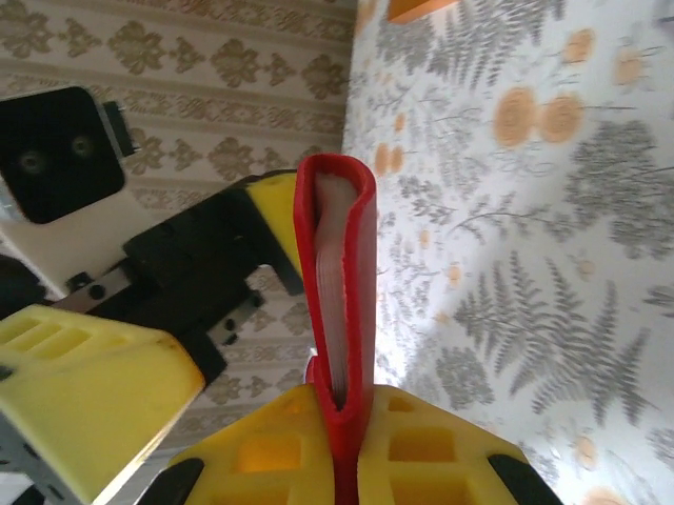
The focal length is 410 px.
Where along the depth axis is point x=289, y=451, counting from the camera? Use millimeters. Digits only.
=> 72
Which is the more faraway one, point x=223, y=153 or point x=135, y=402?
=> point x=223, y=153
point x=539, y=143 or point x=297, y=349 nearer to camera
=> point x=539, y=143
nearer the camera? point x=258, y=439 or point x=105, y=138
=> point x=258, y=439
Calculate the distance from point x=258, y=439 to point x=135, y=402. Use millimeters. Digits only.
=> 34
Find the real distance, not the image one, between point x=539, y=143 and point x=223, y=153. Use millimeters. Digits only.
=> 498
